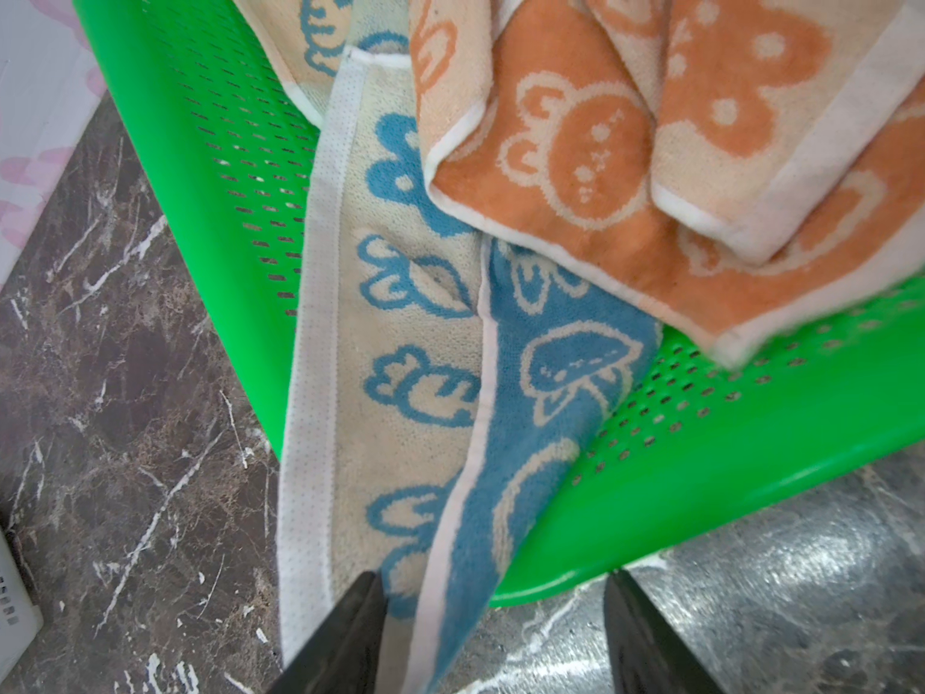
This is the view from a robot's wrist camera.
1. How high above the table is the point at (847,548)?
0 millimeters
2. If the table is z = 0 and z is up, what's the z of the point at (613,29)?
37 millimeters
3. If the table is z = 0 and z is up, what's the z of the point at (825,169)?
46 millimeters
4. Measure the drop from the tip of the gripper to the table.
108 millimeters
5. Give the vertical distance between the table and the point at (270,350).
97 millimeters
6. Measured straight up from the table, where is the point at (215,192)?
90 millimeters
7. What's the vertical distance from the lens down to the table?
192 millimeters
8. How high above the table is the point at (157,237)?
0 millimeters
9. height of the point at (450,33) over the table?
50 millimeters
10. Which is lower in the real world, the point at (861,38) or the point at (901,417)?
the point at (861,38)
